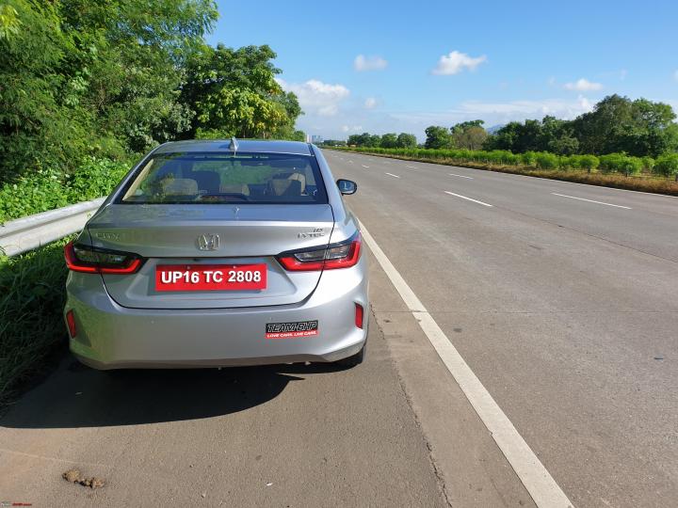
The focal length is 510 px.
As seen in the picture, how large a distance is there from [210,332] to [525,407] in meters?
1.85

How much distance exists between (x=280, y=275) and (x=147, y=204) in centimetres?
99

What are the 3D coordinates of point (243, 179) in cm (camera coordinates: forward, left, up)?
(348, 65, 51)

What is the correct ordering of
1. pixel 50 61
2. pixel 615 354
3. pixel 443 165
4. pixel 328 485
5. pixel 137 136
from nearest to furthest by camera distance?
pixel 328 485
pixel 615 354
pixel 50 61
pixel 137 136
pixel 443 165

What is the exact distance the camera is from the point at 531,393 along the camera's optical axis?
3.13m

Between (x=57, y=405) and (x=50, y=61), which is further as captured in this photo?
(x=50, y=61)

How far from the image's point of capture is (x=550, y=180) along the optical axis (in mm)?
25547

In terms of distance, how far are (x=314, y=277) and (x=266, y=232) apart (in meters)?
0.34

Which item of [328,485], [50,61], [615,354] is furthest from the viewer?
[50,61]

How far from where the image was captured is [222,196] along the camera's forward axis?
3.18 meters

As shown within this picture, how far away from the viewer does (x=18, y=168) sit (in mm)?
7715

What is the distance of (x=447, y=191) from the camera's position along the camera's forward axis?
16.3m

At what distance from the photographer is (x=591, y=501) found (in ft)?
7.16

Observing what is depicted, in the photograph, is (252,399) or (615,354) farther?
(615,354)

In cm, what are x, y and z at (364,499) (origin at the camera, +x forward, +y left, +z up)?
(218, -11, -105)

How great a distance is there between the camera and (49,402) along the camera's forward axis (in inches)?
116

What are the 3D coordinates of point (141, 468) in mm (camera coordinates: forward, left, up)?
(2373, 922, -1001)

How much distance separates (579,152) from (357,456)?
73.4 metres

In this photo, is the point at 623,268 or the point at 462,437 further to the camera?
the point at 623,268

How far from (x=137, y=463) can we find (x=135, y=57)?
35.0 feet

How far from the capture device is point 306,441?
8.54 ft

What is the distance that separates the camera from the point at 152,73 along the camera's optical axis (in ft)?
39.9

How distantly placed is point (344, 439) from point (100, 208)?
195cm
